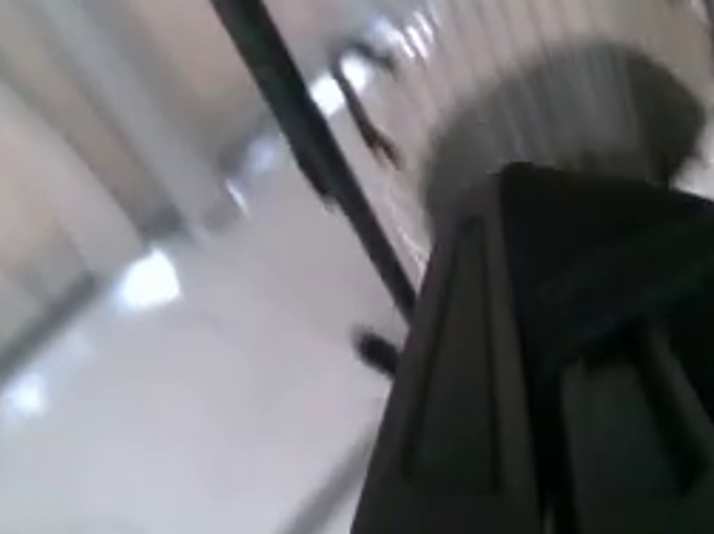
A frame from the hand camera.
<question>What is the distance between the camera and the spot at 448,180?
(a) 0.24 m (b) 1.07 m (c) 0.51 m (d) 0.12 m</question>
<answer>b</answer>
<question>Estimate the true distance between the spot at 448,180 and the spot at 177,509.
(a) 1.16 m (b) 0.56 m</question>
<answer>b</answer>
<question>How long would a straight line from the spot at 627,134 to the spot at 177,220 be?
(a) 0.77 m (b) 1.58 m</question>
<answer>a</answer>
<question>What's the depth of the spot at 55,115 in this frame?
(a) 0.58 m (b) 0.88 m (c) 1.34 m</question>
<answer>c</answer>
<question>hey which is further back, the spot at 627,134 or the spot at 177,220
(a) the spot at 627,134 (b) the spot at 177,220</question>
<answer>b</answer>
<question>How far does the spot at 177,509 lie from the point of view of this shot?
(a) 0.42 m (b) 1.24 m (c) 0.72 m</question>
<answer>b</answer>
